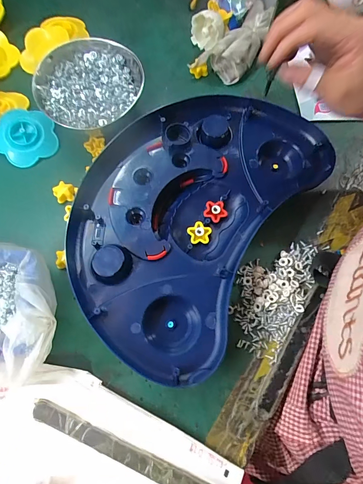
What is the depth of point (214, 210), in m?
0.347
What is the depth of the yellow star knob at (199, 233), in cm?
34.1
